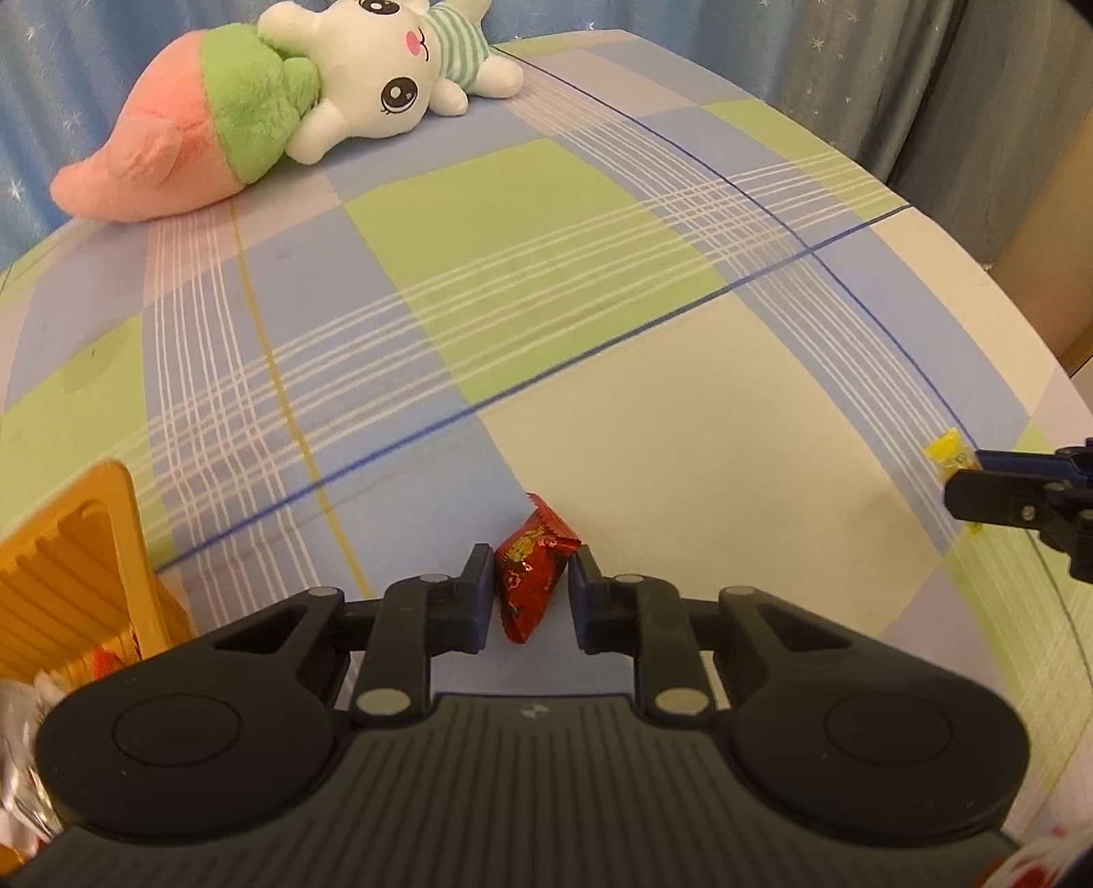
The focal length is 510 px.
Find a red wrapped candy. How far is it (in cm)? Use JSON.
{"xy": [533, 581], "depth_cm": 14.8}
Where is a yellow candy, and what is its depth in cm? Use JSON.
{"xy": [947, 455], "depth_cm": 14.9}
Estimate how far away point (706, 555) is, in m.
0.182
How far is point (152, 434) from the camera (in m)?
0.205
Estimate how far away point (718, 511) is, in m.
0.190
